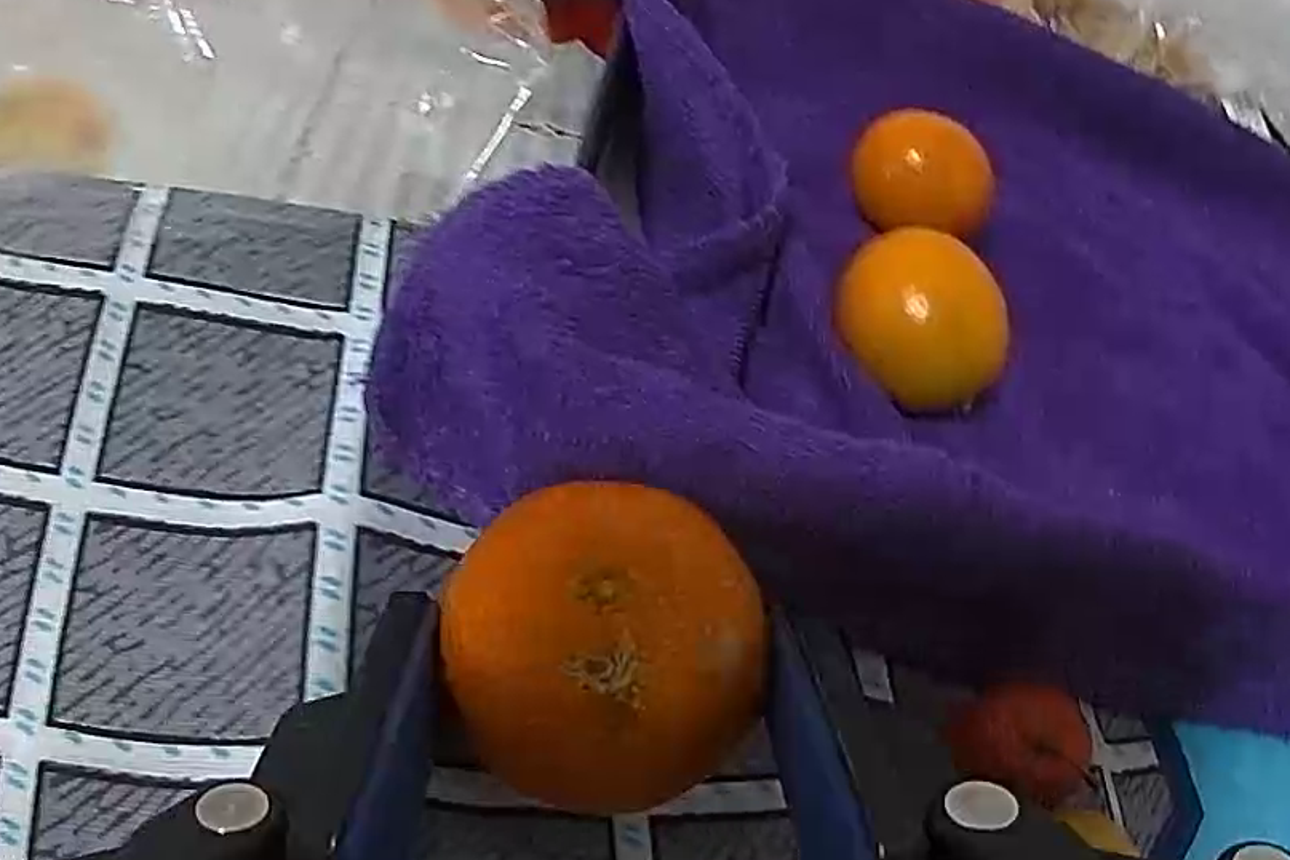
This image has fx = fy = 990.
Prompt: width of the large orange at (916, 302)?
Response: 0.035 m.

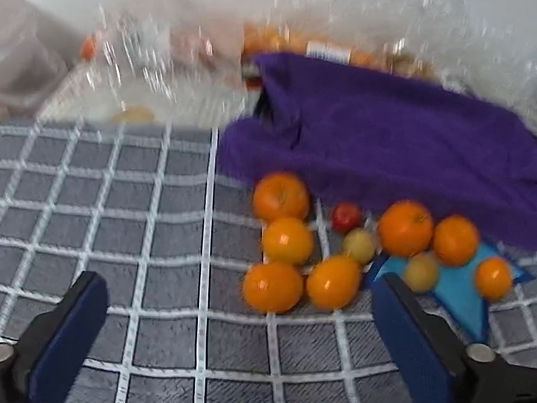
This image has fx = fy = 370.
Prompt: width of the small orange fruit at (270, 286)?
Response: 0.037 m.

